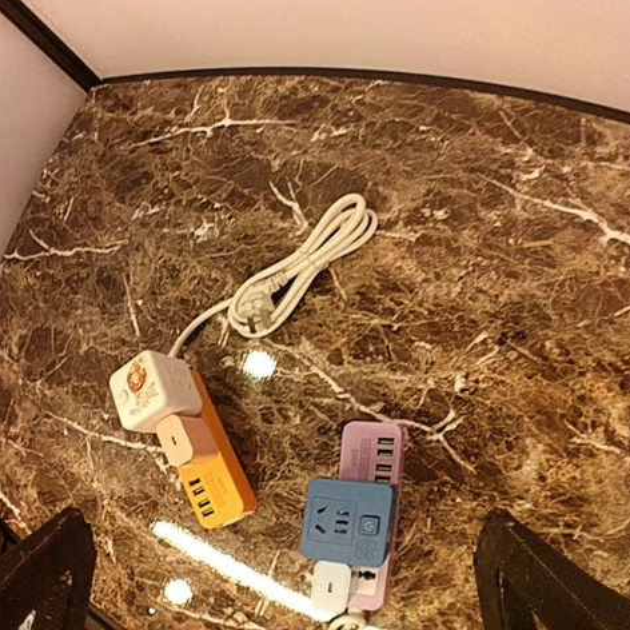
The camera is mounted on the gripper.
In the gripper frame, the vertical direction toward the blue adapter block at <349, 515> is down.
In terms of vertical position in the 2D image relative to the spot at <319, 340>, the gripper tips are further down.
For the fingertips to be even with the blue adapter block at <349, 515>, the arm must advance 0.137 metres.
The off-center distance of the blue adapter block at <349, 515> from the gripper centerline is 0.042 metres to the right.
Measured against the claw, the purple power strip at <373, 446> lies right.
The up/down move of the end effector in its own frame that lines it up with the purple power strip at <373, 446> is 0.164 metres down.
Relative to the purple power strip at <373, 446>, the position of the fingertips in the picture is lower.
